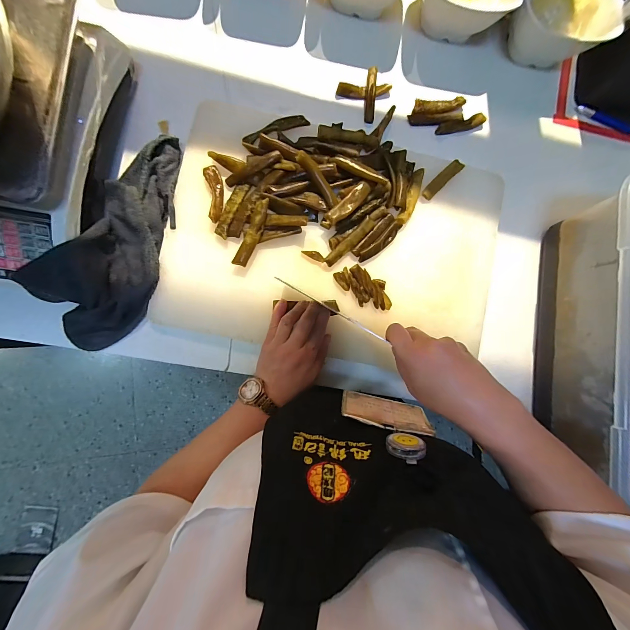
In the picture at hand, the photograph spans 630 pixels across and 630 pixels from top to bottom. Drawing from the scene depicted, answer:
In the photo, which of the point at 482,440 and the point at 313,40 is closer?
the point at 482,440

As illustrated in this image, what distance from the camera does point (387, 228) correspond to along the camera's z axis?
1.342 feet

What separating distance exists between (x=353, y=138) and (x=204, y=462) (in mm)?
455

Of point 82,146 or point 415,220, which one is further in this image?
point 415,220

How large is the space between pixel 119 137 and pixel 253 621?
0.550 metres

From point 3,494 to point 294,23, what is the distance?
5.915 ft

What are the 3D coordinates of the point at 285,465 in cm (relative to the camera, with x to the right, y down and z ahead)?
(-2.3, 11.8, 22.4)

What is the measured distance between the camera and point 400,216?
0.414 meters

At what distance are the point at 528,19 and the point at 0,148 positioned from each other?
694 mm

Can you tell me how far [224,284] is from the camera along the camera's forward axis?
394mm

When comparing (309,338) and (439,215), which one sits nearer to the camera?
(309,338)

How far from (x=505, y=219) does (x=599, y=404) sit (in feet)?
1.110

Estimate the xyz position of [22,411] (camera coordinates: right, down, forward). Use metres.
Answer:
(-1.177, 0.389, 1.151)

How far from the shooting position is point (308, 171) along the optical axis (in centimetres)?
38.2

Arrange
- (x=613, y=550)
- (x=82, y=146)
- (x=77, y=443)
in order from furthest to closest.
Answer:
(x=77, y=443) → (x=82, y=146) → (x=613, y=550)

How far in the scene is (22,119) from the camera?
1.026 ft

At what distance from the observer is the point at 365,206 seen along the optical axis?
399 mm

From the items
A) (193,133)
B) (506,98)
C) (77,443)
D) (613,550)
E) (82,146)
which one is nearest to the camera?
(613,550)

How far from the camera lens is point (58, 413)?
116.5cm

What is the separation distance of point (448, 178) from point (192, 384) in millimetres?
1204

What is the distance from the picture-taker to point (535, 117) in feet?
1.596

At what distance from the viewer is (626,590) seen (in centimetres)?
19.4

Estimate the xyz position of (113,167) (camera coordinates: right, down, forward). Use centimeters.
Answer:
(-28.7, -21.1, 40.8)
